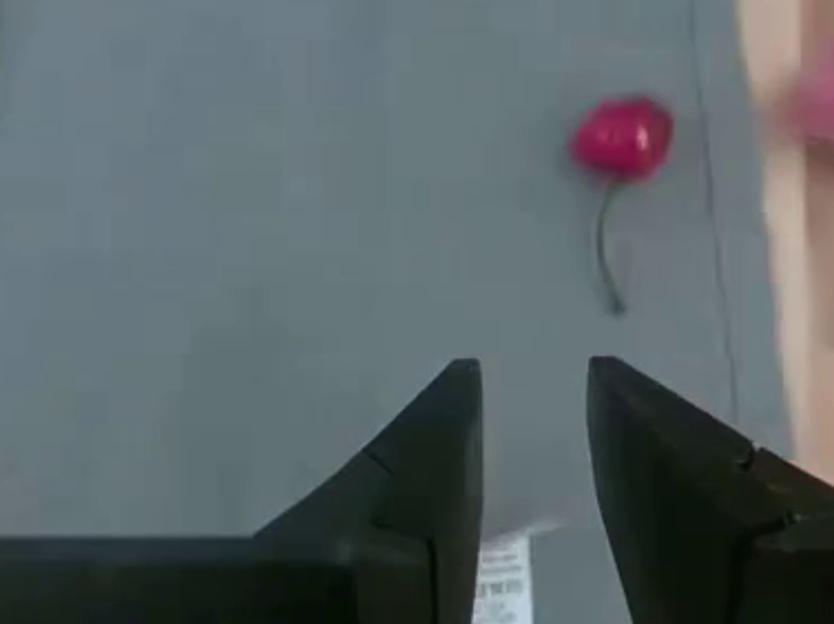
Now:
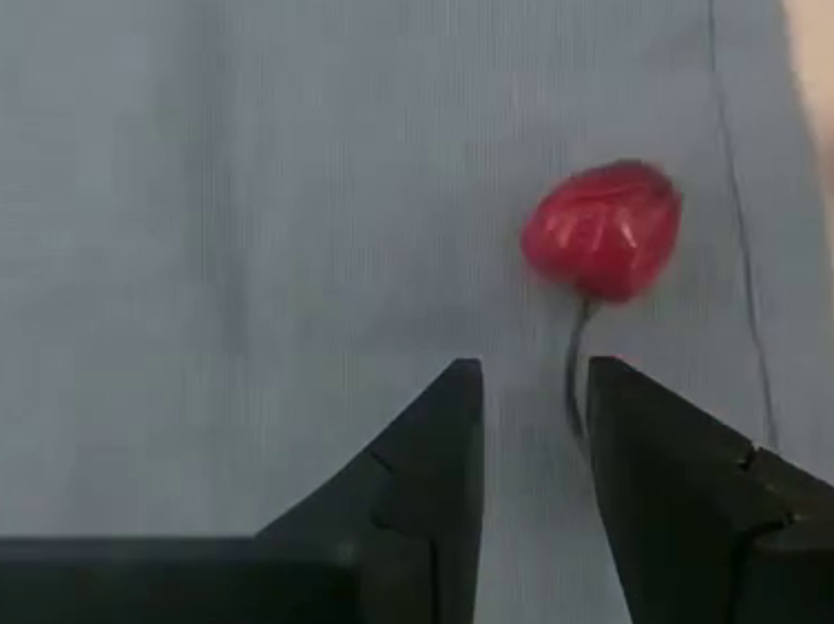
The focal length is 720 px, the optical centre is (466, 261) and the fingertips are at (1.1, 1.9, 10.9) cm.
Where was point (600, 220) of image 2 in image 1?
[627, 125]
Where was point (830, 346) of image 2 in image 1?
[759, 228]
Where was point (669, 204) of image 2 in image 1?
[665, 123]
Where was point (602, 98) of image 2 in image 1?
[621, 56]
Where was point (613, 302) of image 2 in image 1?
[631, 181]
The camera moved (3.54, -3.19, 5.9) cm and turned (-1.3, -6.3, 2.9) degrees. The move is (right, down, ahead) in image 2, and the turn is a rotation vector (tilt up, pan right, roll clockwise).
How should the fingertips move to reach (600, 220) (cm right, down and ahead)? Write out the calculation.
Match in image 1: (627, 125)
Lens distortion: small
Corrected for the turn = (627, 125) rotated by (1.3, 6.3, -2.9) degrees = (706, 93)
Disparity in y = 93 − 220 = -127 px
Pixels from centre = 93 − 261 = -168 px
Depth = (focal length × move down − pixels from centre × move ahead) ÷ disparity = (720 × (-3.19) − (-168) × 5.9) ÷ (-127) = (-2296.8 − (-991.2)) ÷ (-127) = -1305.6 ÷ (-127) = 10.3 cm
Right of the camera = (x − centre x) × depth ÷ focal length = (600 − 466) × 10.3 ÷ 720 = 1.9 cm
Down from the camera = (y − centre y) × depth ÷ focal length = (220 − 261) × 10.3 ÷ 720 = -0.6 cm
Offset = (right, down, depth) − fingertips = (1.9, -0.6, 10.3) − (1.1, 1.9, 10.9) = (0.8, -2.5, -0.6) cm
Between the fingers? no
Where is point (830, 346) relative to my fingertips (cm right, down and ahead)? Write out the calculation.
Match in image 1: (759, 228)
Lens distortion: small
Corrected for the turn = (759, 228) rotated by (1.3, 6.3, -2.9) degrees = (854, 192)
Disparity in y = 192 − 346 = -154 px
Pixels from centre = 192 − 261 = -69 px
Depth = (focal length × move down − pixels from centre × move ahead) ÷ disparity = (720 × (-3.19) − (-69) × 5.9) ÷ (-154) = (-2296.8 − (-407.1)) ÷ (-154) = -1889.7 ÷ (-154) = 12.3 cm
Right of the camera = (x − centre x) × depth ÷ focal length = (830 − 466) × 12.3 ÷ 720 = 6.2 cm
Down from the camera = (y − centre y) × depth ÷ focal length = (346 − 261) × 12.3 ÷ 720 = 1.5 cm
Offset = (right, down, depth) − fingertips = (6.2, 1.5, 12.3) − (1.1, 1.9, 10.9) = (5.1, -0.4, 1.4) cm
Between the fingers? no
